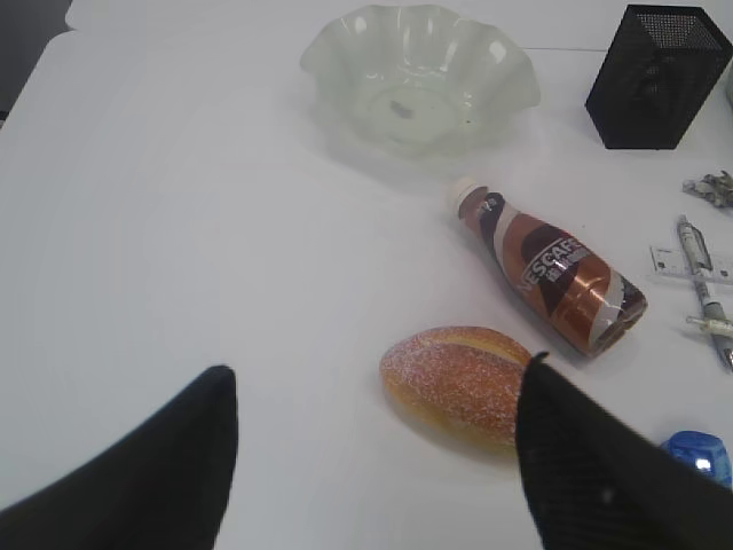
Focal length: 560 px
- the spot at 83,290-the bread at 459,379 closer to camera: the bread at 459,379
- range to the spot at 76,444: 13.3 inches
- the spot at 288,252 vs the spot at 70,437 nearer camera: the spot at 70,437
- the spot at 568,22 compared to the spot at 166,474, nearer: the spot at 166,474
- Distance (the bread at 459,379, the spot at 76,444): 9.1 inches
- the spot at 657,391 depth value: 15.1 inches
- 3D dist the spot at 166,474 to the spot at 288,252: 14.1 inches
